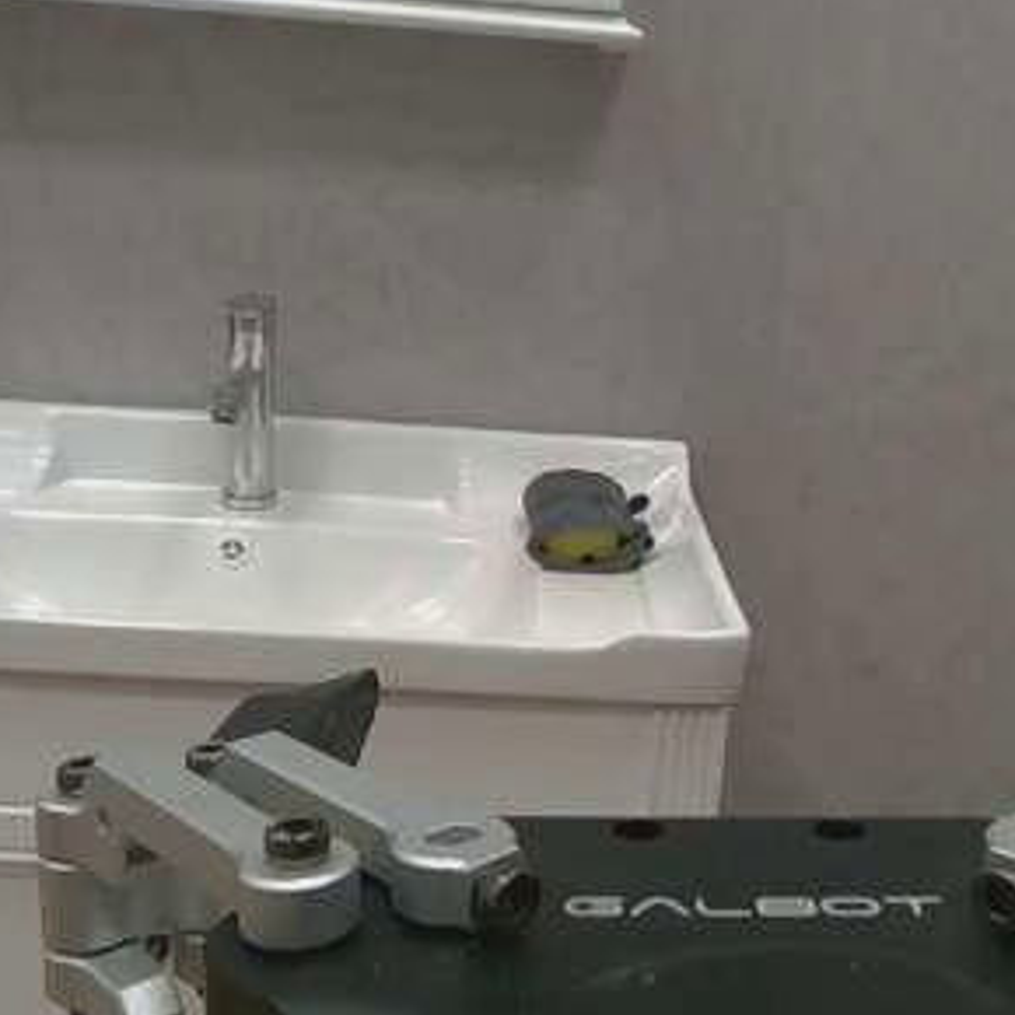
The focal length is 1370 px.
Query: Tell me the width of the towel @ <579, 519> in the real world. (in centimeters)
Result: Approximately 10.3 centimeters.
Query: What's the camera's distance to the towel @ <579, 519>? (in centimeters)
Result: The towel @ <579, 519> sits about 114.4 centimeters away.
